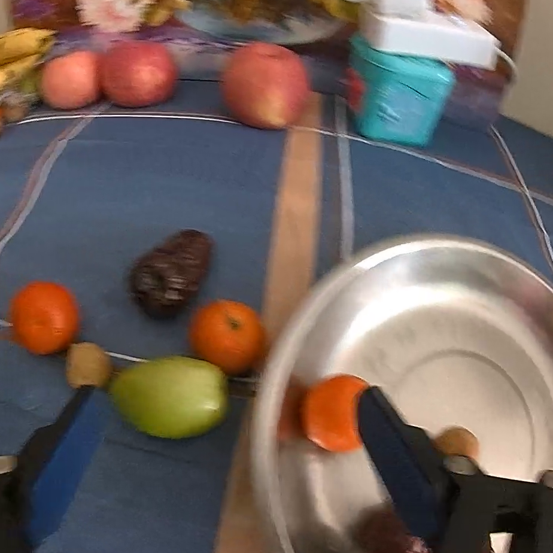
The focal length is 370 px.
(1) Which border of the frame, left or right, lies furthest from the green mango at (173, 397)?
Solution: right
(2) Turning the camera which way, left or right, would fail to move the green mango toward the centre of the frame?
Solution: right
